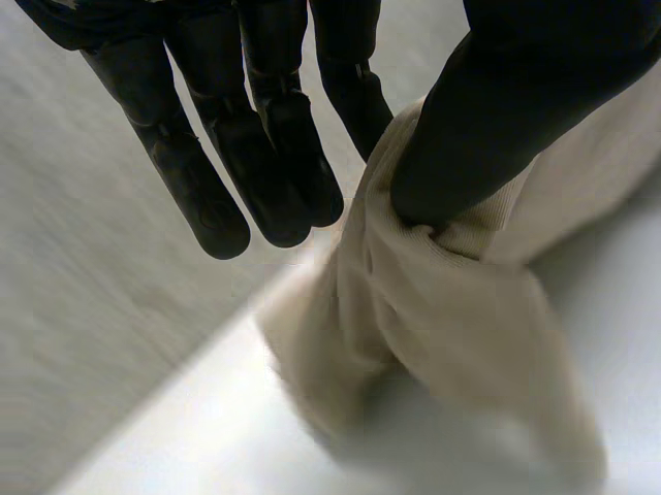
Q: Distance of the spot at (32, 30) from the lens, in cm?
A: 52.4
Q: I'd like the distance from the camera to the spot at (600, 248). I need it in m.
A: 0.251
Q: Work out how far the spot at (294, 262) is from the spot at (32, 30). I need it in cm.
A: 47.1
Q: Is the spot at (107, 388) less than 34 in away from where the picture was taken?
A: Yep
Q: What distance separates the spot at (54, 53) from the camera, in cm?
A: 53.5
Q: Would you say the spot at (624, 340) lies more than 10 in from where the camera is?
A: Nope
